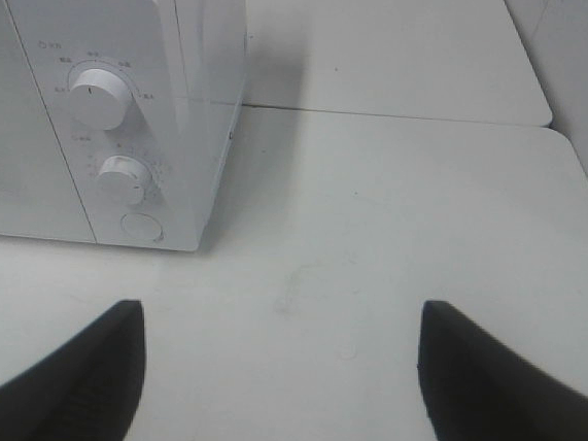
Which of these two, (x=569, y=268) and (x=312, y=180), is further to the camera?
(x=312, y=180)

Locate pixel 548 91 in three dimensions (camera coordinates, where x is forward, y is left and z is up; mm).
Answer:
(682, -334, 170)

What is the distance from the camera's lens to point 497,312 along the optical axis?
0.45m

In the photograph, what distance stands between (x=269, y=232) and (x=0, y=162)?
0.24 m

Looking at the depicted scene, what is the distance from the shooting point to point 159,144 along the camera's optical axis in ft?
1.22

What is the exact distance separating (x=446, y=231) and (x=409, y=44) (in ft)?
1.17

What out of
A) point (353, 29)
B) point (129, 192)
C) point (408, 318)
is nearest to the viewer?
point (129, 192)

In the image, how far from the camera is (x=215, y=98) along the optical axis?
0.47 meters

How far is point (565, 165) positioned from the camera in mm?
590

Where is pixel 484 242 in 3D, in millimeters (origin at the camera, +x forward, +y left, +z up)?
(508, -185, -21)

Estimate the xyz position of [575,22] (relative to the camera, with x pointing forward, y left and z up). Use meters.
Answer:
(0.620, -0.337, 0.238)

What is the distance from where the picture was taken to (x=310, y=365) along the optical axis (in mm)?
414

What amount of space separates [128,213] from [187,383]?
146 mm

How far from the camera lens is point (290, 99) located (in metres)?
0.65

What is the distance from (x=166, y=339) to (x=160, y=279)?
6.1cm

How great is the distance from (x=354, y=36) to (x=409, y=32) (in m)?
0.09

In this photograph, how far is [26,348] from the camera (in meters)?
0.41

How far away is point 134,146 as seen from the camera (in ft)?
1.23

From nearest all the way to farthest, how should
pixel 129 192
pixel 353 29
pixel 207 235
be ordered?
pixel 129 192 < pixel 207 235 < pixel 353 29

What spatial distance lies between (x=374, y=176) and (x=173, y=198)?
0.795 ft

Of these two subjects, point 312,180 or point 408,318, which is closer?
point 408,318

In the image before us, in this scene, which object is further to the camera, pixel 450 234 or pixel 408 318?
pixel 450 234

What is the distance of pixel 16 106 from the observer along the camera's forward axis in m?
0.36
